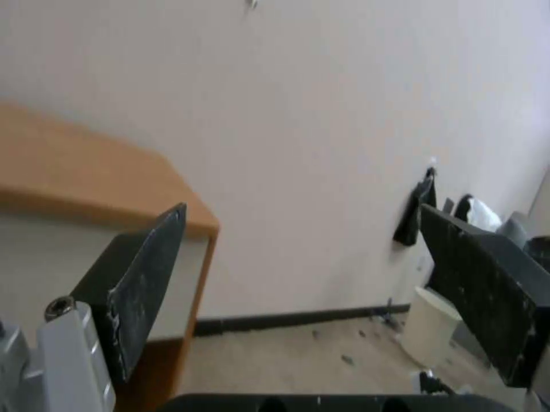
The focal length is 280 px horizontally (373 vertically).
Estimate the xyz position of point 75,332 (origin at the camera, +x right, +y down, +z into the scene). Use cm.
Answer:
(-4.7, 2.2, 6.5)

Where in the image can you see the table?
[86, 166]

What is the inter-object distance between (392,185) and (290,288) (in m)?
0.674

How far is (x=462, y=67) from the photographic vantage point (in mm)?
1486

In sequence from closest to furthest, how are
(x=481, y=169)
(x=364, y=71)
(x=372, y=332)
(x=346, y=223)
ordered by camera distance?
(x=364, y=71) → (x=346, y=223) → (x=372, y=332) → (x=481, y=169)

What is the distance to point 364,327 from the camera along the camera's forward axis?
1.580 m

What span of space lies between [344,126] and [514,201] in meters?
2.268

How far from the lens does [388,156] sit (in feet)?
4.331

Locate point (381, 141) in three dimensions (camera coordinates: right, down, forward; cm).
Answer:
(47.3, -21.7, 125.6)

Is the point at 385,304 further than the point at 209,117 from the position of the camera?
Yes

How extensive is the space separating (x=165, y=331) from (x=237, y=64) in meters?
0.544

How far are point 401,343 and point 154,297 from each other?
5.939 feet

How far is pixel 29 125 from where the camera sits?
455 mm

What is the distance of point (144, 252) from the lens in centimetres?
9.1

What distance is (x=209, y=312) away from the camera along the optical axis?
3.049ft

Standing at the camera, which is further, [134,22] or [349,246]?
[349,246]

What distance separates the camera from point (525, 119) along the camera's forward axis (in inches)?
82.07

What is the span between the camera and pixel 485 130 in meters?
1.975
